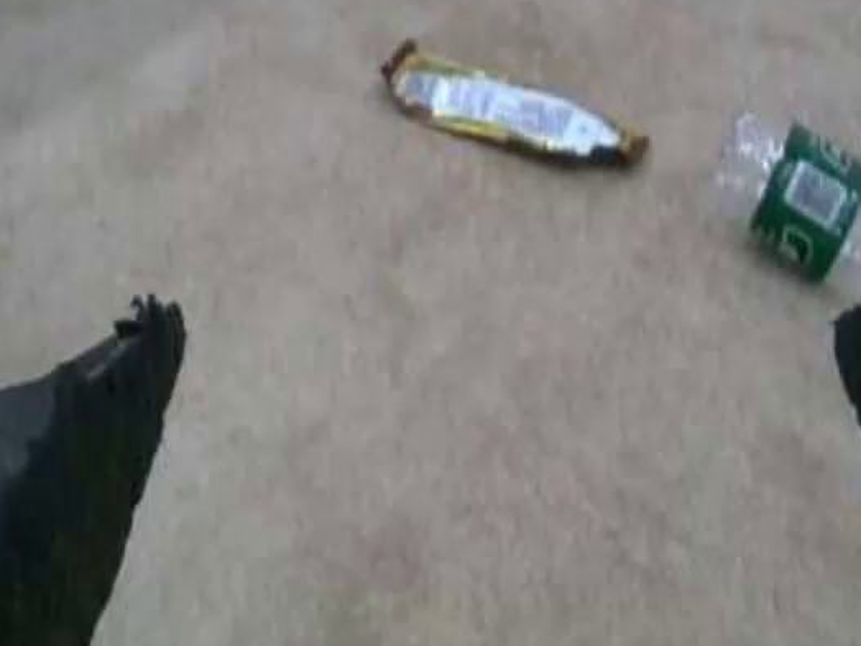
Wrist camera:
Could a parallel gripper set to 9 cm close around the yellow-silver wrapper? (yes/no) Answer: Yes
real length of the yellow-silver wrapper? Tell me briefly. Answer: In real life, the yellow-silver wrapper is about 20.6 cm long.
